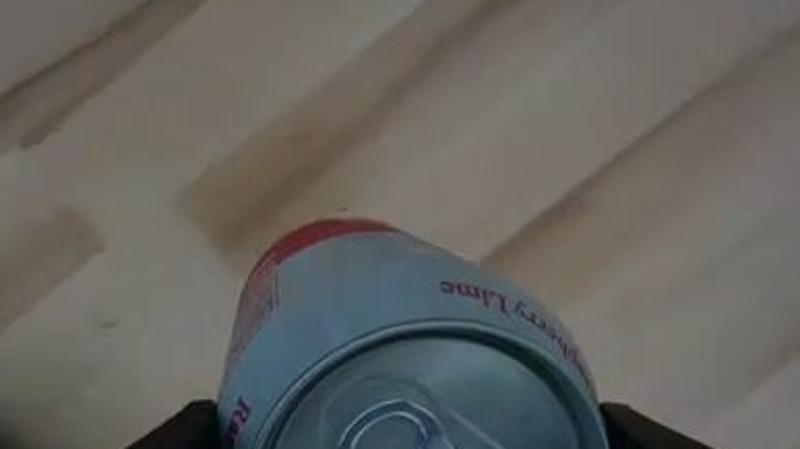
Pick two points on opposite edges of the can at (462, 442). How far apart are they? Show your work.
Actual size ≈ 5.4 cm
Endpoints: (222, 442), (604, 442)
Apparent size = 604 − 222 = 382 px
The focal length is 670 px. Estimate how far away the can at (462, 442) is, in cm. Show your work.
Distance from the camera = focal length × actual size / apparent size = 670 × 5.4 / 382 = 9.5 cm
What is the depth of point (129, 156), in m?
0.23
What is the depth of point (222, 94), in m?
0.23
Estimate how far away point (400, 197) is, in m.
0.25
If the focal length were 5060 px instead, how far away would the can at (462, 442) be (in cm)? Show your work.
Distance from the camera = focal length × actual size / apparent size = 5060 × 5.4 / 382 = 71.5 cm
